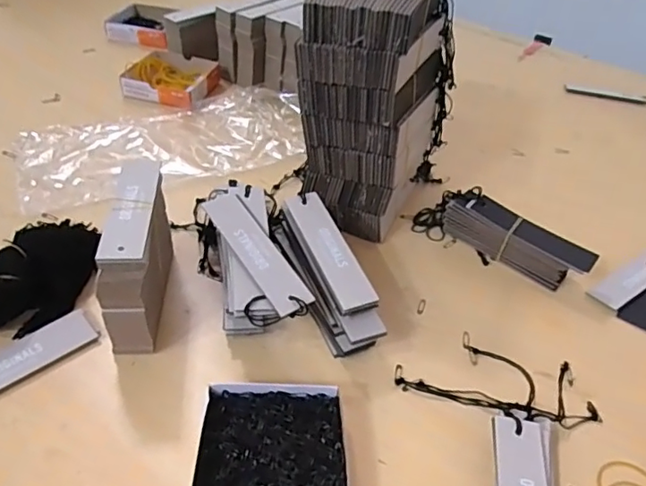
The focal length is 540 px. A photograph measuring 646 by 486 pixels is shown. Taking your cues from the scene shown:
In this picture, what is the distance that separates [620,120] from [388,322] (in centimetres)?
54.2

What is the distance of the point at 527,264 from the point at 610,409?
0.518 feet

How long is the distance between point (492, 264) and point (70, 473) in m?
0.414

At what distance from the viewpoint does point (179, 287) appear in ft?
1.640

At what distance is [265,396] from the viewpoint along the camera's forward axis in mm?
402

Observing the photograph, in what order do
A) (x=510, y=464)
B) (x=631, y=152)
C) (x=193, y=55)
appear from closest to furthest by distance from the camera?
(x=510, y=464) < (x=631, y=152) < (x=193, y=55)

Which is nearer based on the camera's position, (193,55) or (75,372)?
(75,372)

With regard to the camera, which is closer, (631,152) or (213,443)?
(213,443)

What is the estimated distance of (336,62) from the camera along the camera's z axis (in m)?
0.461

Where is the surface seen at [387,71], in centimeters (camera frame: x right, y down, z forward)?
(5.4, -14.4, 45.6)

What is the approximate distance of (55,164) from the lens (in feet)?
2.038

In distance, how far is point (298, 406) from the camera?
1.306 ft

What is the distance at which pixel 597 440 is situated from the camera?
0.409 m

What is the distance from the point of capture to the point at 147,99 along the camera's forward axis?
29.21 inches

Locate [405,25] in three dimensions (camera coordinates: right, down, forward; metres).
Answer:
(0.066, -0.173, 0.433)

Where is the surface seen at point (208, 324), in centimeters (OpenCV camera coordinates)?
(-9.9, 7.1, 47.2)

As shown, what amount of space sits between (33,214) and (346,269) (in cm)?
33.7

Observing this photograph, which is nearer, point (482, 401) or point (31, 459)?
point (31, 459)

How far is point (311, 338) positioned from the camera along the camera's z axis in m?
0.467

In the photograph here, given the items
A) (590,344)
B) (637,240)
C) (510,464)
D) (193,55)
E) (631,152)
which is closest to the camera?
(510,464)

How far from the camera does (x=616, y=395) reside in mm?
443

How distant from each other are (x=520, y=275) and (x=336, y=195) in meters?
0.200

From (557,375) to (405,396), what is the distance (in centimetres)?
13.3
